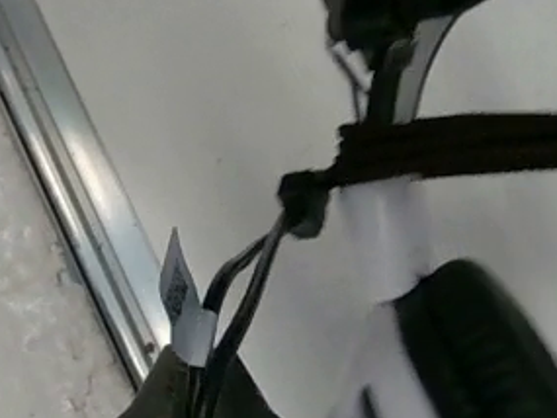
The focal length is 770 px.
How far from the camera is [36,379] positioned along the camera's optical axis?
37.9cm

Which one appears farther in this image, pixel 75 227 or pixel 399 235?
pixel 75 227

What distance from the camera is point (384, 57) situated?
0.163 metres

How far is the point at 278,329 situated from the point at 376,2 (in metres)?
0.254

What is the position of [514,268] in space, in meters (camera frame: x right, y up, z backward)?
(0.114, -0.029, -0.386)

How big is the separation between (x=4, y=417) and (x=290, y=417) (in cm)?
14.5

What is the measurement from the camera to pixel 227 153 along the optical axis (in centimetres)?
39.4

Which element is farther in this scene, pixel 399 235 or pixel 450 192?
pixel 450 192

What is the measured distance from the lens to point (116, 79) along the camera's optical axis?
398 millimetres

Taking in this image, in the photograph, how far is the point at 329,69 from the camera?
397 millimetres

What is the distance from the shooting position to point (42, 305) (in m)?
0.382

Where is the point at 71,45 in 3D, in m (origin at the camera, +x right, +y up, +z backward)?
(-0.110, 0.086, -0.400)

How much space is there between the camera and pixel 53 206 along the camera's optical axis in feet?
1.282

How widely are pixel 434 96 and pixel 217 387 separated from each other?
306 mm

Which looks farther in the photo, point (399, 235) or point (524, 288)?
point (524, 288)

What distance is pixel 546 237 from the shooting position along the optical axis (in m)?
0.388

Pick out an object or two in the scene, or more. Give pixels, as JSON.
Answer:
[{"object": "black ear cushion", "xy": [485, 364]}]

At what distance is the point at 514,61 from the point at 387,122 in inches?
8.82
